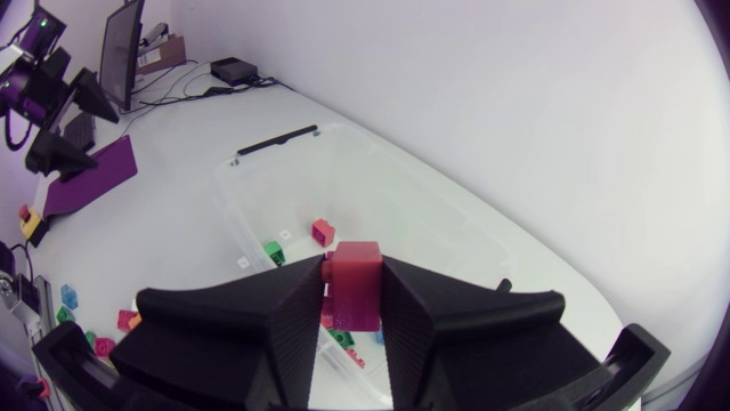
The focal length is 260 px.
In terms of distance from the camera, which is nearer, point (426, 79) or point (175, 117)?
point (426, 79)

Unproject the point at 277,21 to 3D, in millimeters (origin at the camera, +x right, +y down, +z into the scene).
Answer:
(-267, -595, 731)

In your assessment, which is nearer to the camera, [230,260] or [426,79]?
[230,260]

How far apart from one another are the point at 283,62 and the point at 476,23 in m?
0.659

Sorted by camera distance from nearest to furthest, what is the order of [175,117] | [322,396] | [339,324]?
[339,324] < [322,396] < [175,117]

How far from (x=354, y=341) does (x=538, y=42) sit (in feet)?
1.840

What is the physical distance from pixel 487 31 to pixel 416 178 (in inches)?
14.28

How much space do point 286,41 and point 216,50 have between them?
708 millimetres

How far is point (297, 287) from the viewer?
0.200 ft

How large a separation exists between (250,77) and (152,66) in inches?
55.50

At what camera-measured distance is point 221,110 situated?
2.266ft

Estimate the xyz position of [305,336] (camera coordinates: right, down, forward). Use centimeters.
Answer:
(-1.5, 4.3, 6.8)

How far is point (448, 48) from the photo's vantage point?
45.3 centimetres

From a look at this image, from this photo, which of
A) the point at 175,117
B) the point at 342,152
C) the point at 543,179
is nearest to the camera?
the point at 342,152

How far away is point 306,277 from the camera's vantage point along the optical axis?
0.071m

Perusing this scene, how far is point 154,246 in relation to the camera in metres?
0.340

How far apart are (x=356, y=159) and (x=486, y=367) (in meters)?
0.308

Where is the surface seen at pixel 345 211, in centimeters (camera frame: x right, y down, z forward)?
(-1.4, 2.8, 38.2)

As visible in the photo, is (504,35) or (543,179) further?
(543,179)

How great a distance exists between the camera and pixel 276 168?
0.305 m

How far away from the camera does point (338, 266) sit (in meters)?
0.095

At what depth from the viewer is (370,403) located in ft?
0.784

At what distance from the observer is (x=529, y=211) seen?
0.483 m
